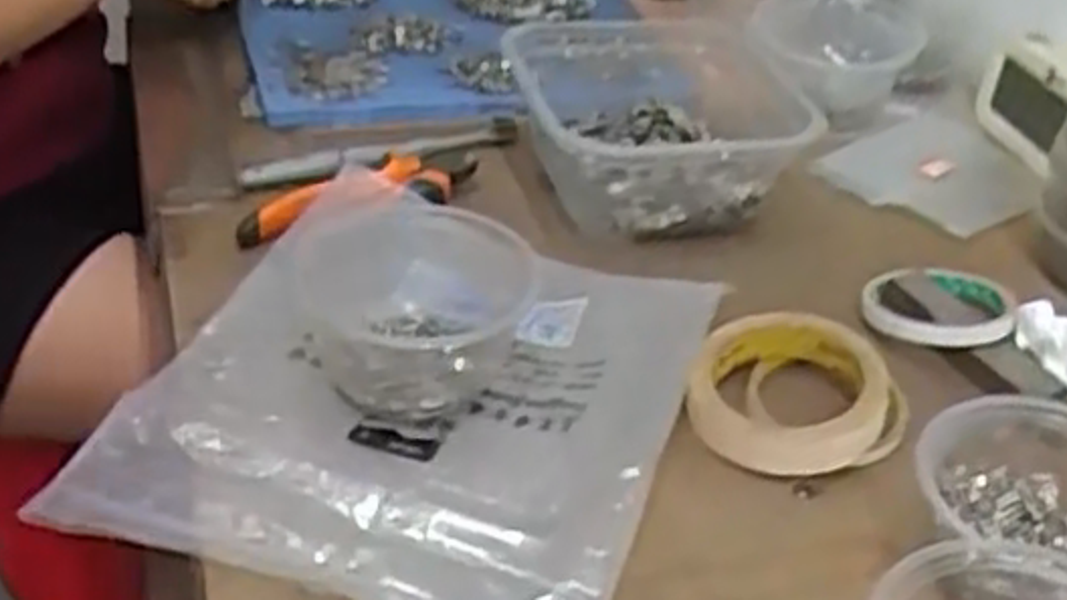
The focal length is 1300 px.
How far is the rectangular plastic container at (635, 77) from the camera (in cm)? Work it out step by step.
Opposite edges: (527, 124), (827, 124)
True span ≈ 19.5 cm
Apparent span = 827 - 527 = 300 px
Depth = focal length × true span / apparent span = 1300 × 19.5 / 300 = 84.5 cm
